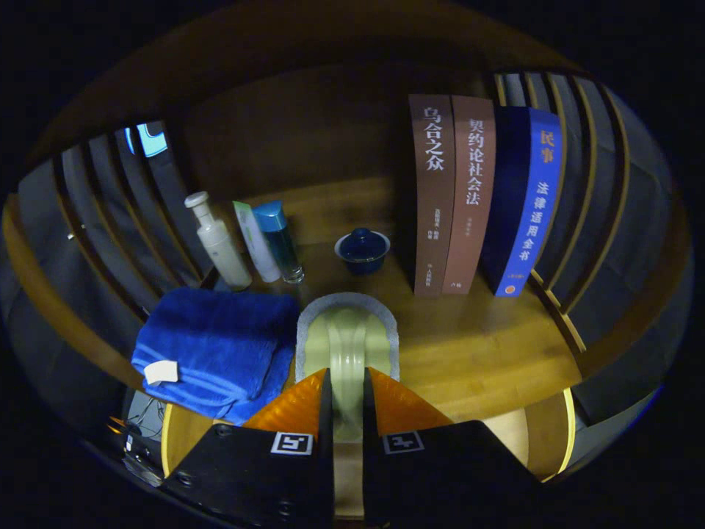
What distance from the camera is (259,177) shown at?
35.0cm

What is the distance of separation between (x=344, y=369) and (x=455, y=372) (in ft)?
0.464

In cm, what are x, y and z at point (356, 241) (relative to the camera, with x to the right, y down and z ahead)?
(0.6, -3.7, 33.5)

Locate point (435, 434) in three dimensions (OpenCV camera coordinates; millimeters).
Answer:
(29, 66, 59)

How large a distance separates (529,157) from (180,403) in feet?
1.457

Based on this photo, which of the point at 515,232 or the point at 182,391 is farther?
the point at 515,232

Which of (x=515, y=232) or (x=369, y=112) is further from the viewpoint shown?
(x=369, y=112)

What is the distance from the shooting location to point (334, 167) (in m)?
0.340

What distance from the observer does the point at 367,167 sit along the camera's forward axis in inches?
13.36

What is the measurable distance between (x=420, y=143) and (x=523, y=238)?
155mm

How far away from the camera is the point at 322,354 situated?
145 millimetres

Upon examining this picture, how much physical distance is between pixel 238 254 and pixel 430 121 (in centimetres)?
31.9

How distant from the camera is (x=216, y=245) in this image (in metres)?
0.297

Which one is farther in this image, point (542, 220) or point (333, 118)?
point (333, 118)

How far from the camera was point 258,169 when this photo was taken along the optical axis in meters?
0.339

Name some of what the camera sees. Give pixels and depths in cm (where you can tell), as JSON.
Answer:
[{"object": "dark blue lidded cup", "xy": [363, 250], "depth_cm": 32.0}, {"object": "folded blue towel", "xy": [214, 345], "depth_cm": 19.5}, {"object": "wooden countertop", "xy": [482, 345], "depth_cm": 22.0}, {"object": "white pump bottle", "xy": [217, 242], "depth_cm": 29.7}, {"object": "blue-capped clear bottle", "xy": [281, 242]}]

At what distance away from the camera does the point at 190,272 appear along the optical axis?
0.336 metres

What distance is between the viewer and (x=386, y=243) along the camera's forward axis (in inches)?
12.93
